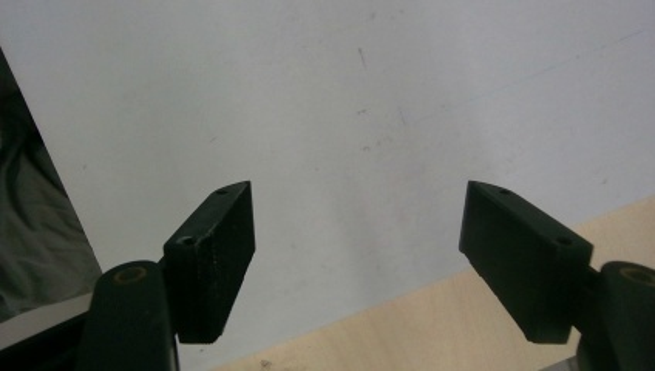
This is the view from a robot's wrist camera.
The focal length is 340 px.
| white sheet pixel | (348, 93) |
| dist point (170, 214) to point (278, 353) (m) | 0.134 |
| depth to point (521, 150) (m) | 0.257 |
